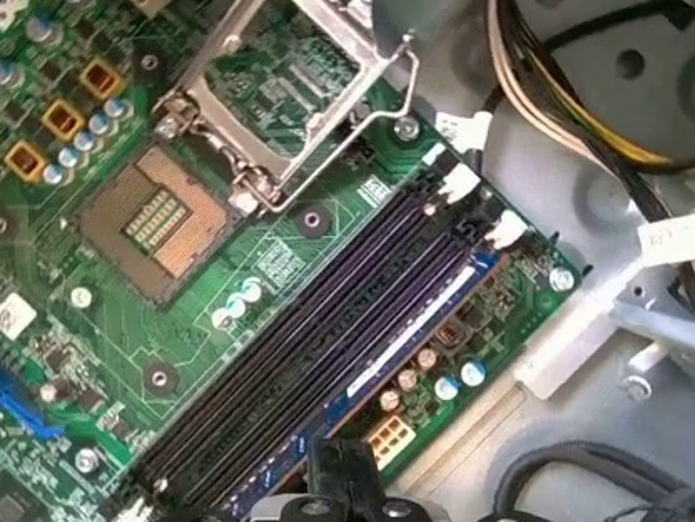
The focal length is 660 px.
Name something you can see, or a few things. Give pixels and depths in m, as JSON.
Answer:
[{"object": "processor socket", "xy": [161, 208], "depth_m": 0.216}, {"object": "ram", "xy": [401, 342], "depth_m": 0.202}, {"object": "green motherboard", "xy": [12, 49], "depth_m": 0.209}]

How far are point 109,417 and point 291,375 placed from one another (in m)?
0.07

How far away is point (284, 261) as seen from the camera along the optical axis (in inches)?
8.69

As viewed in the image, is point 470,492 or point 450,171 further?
point 470,492

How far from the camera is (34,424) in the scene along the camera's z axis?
8.08 inches

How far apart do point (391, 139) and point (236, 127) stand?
0.168 ft

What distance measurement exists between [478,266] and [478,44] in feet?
0.26

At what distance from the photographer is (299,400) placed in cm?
21.9

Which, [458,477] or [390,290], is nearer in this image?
[390,290]

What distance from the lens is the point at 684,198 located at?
230 millimetres

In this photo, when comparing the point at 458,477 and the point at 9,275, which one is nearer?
the point at 9,275

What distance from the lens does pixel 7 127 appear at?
0.21 metres

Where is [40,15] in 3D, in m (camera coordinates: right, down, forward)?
(-0.099, -0.079, 0.204)

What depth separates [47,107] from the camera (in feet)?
0.69

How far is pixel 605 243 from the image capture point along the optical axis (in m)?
0.24

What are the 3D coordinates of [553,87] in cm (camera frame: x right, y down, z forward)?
(6.7, -5.6, 21.9)

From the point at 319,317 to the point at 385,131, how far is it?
0.212 ft

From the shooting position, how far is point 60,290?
0.22 metres
